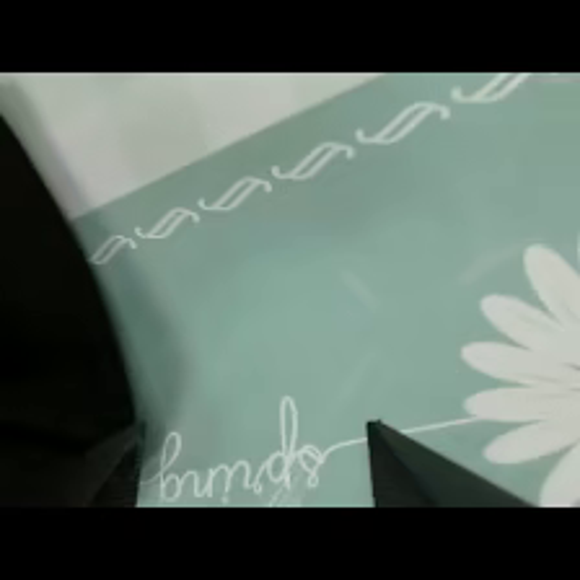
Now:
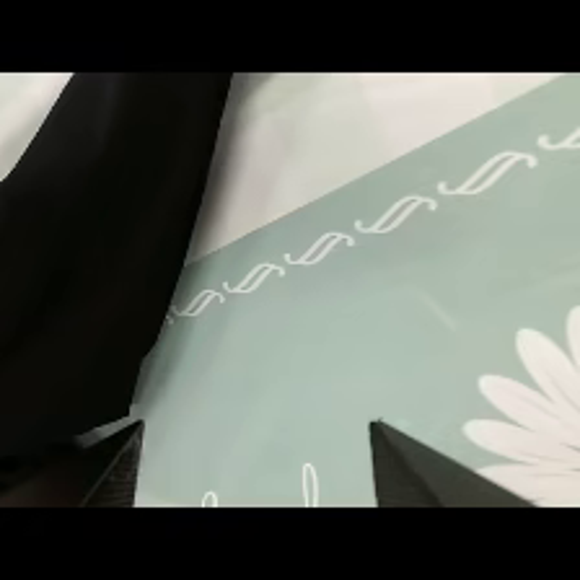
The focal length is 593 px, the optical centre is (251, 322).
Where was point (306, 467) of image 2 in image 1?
[291, 405]
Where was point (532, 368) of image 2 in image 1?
[539, 292]
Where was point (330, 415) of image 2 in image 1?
[319, 349]
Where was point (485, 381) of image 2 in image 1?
[489, 307]
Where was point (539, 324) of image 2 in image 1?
[550, 246]
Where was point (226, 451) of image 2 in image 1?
[200, 393]
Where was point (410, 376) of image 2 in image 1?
[409, 305]
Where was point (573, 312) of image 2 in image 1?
out of view
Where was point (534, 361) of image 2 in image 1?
[542, 284]
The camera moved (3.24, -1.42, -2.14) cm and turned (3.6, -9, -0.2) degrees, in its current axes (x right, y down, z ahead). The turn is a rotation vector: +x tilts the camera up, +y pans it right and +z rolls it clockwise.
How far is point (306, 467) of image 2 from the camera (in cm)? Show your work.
Same point in image 1: (291, 405)
Lens distortion: small
Without the rotation = (291, 405) rotated by (-3.6, 9, 0.2) degrees = (387, 446)
Parallax in x = 387 - 306 = 81 px
Pixels from centre = 387 - 251 = 136 px
Depth = (focal length * move right - pixels from centre * move ahead) / parallax = (593 * 3.24 - 136 * (-2.14)) / 81 = (1921.32 - (-291.04)) / 81 = 2212.36 / 81 = 27.3 cm
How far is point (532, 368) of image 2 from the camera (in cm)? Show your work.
Same point in image 1: (539, 292)
Lens distortion: small
Without the rotation = (539, 292) rotated by (-3.6, 9, 0.2) degrees = (664, 330)
Parallax in x = 664 - 532 = 132 px
Pixels from centre = 664 - 251 = 413 px
Depth = (focal length * move right - pixels from centre * move ahead) / parallax = (593 * 3.24 - 413 * (-2.14)) / 132 = (1921.32 - (-883.82)) / 132 = 2805.14 / 132 = 21.3 cm
